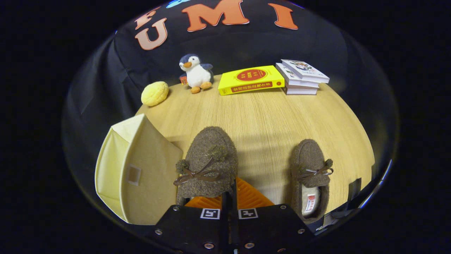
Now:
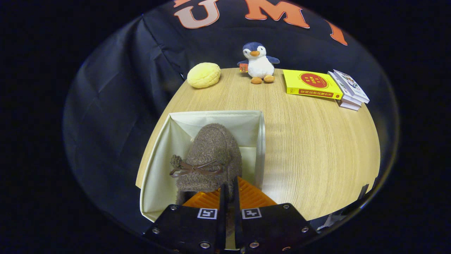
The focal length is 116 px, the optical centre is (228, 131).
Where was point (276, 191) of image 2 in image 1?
hidden
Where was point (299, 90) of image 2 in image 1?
[231, 89]
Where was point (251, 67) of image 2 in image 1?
[188, 79]
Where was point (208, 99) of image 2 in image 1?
[155, 114]
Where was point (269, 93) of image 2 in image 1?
[204, 99]
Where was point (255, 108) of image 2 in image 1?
[187, 115]
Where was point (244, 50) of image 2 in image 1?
[179, 64]
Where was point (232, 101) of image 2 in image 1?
[171, 112]
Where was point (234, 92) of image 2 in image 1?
[175, 104]
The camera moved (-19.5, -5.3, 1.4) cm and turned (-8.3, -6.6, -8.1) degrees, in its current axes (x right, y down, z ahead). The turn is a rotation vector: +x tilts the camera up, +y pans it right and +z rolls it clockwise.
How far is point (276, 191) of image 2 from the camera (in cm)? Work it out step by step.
Match in image 1: hidden, so can't triangulate
Estimated depth ≈ 24.8 cm
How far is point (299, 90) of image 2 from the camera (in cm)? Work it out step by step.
Match in image 1: (231, 89)
Lens distortion: too large to triangulate
Estimated depth ≈ 37.6 cm
